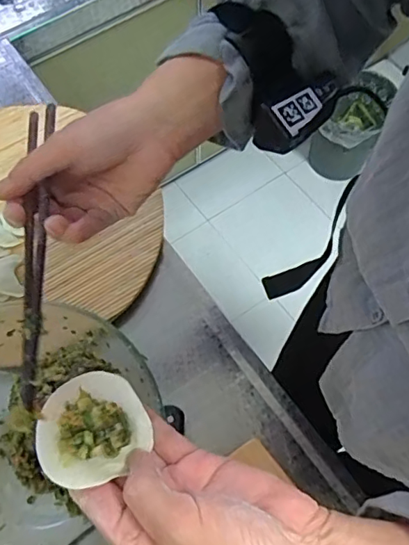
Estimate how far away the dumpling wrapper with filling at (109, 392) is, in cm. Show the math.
Endpoints: (94, 371), (94, 487)
Actual size ≈ 6.4 cm
Apparent size = 487 - 371 = 116 px
Focal length ≈ 530 px
Depth = focal length * actual size / apparent size = 530 * 6.4 / 116 = 29.2 cm
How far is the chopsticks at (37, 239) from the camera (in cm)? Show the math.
Endpoints: (47, 105), (26, 410)
Actual size ≈ 19.8 cm
Apparent size = sqrt((47 - 26)^2 + (410 - 105)^2) = 306 px
Depth = focal length * actual size / apparent size = 530 * 19.8 / 306 = 34.3 cm
